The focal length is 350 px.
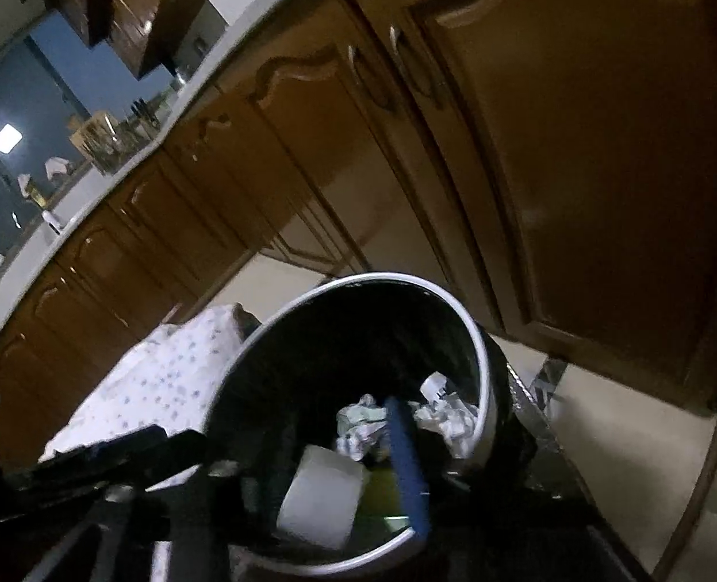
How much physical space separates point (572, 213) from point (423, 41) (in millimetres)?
259

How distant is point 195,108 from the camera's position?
801 mm

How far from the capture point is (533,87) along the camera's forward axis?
277 millimetres

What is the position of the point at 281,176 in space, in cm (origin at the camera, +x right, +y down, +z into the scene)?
(-18.6, -28.4, 82.8)

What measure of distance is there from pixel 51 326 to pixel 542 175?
1.82 meters

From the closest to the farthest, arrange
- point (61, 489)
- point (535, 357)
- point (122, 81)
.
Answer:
point (61, 489) < point (535, 357) < point (122, 81)

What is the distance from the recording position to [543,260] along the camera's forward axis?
1.517ft

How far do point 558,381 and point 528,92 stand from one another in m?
0.54

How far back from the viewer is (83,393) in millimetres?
1300

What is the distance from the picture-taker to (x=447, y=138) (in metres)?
0.41

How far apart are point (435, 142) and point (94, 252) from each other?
4.927 feet

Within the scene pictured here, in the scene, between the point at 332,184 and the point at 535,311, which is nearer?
the point at 535,311

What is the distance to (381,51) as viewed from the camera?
35.6 centimetres

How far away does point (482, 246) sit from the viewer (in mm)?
541

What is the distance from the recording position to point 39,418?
3.780 ft

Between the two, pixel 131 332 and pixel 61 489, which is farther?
pixel 131 332

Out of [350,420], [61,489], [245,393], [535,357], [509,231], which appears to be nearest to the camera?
[61,489]

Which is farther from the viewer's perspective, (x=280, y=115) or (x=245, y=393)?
(x=280, y=115)

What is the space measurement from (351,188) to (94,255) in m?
1.29

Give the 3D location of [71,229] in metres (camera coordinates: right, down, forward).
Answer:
(-1.236, -0.291, 1.156)

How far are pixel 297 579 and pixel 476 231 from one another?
49.8 centimetres

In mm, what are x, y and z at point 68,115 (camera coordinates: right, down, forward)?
(-1723, -1110, 1409)

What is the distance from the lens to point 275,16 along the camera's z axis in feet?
1.26
